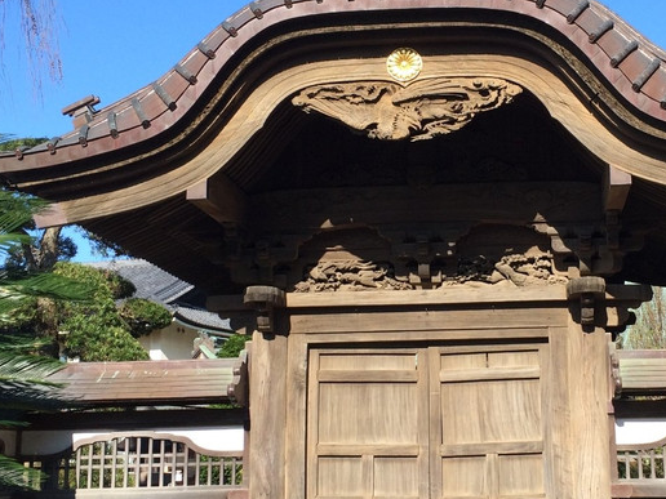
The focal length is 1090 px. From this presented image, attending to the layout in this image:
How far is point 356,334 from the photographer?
379 inches

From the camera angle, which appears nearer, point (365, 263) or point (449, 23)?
point (449, 23)

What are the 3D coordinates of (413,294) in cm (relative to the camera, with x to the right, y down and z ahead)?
(71, 39, 950)

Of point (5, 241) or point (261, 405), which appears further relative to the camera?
point (261, 405)

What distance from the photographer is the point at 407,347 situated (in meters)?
9.60

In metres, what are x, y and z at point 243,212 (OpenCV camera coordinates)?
(-0.78, -0.33, 9.64)

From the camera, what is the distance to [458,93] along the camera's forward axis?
26.7 feet

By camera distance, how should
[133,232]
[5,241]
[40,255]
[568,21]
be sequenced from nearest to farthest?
[5,241]
[568,21]
[133,232]
[40,255]

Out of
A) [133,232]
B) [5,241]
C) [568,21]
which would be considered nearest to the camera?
[5,241]

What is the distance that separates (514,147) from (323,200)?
175cm

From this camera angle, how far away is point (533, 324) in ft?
30.6

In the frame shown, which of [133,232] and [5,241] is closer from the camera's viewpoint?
[5,241]

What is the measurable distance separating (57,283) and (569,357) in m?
5.00

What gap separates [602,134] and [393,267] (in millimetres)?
2428

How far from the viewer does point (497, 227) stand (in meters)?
9.42

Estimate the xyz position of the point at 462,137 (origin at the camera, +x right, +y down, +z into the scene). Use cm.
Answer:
(114, -99, 949)

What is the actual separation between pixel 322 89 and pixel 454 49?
3.48ft

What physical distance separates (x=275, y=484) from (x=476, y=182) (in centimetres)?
311

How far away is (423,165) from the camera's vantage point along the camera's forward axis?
9.51 metres

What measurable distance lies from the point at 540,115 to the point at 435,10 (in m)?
1.61

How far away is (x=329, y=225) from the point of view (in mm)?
9595

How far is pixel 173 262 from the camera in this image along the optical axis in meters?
10.6

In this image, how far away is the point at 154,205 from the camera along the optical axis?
8779mm
